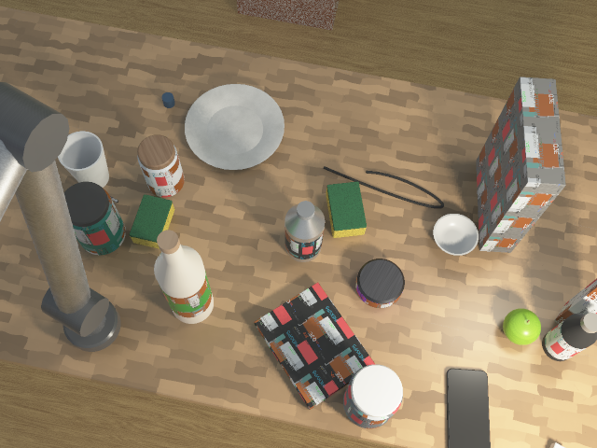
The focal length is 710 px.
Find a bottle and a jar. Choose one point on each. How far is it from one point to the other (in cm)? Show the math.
Bottle: pixel (571, 336), depth: about 114.1 cm
Jar: pixel (94, 218), depth: about 117.6 cm
Offset across the image: about 80.2 cm
Depth offset = 117.6 - 114.1 = 3.5 cm
Total distance = sqrt(offset across the image^2 + depth offset^2) = sqrt(80.2^2 + 3.5^2) = 80.3 cm
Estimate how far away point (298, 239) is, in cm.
120.6
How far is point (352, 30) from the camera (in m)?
2.44
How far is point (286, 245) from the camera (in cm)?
128.0
